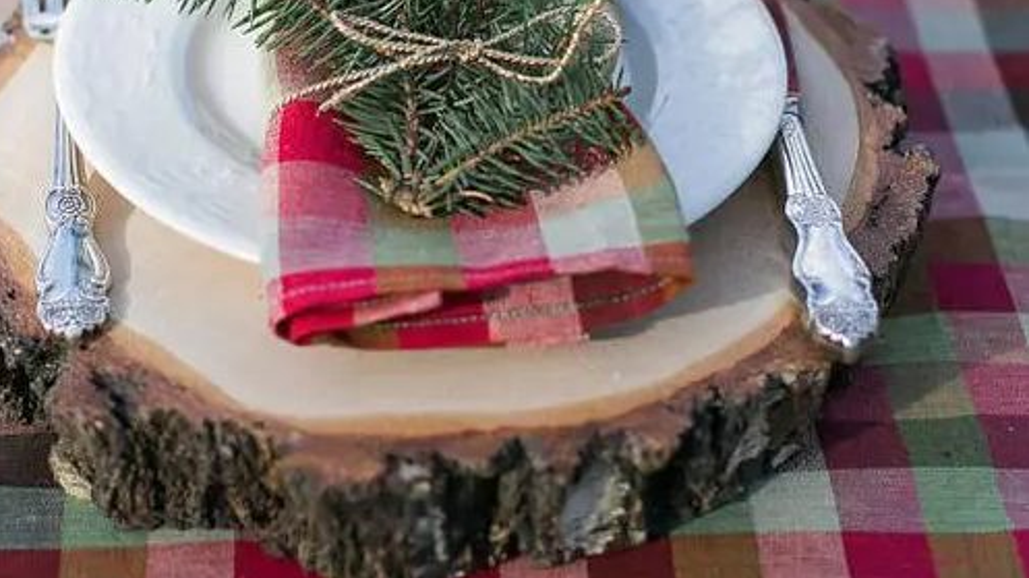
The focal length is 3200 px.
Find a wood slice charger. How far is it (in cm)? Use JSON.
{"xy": [398, 417], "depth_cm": 81.4}
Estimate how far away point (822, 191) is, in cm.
87.1
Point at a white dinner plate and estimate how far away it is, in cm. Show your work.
Pixel: (222, 88)
Edges: (67, 119), (781, 50)
Size in the image = √((781 − 67)² + (119 − 50)²) = 717 px
True size ≈ 20.1 cm
Depth = focal length × true size ÷ size in the image = 3200 × 20.1 ÷ 717 = 89.7 cm
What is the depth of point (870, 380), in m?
0.889
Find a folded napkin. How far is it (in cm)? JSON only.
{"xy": [454, 257], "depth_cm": 82.6}
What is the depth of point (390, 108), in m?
0.859
